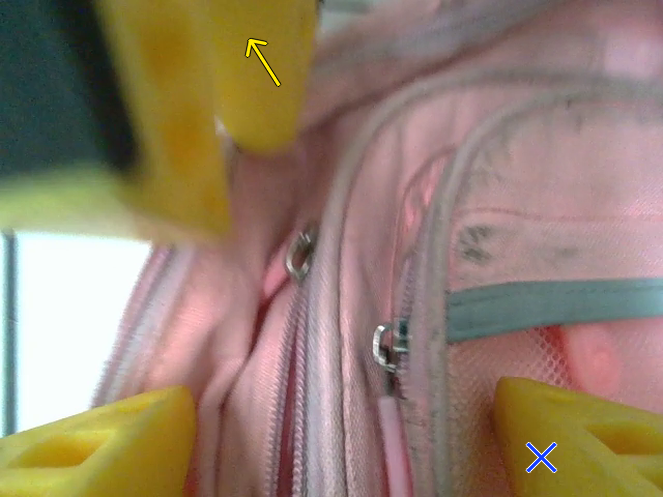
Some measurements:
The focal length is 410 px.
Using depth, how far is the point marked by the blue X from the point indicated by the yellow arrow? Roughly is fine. approx. 10 cm
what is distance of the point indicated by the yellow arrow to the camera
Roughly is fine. approx. 9 cm
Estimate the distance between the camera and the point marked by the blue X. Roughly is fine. approx. 7 cm
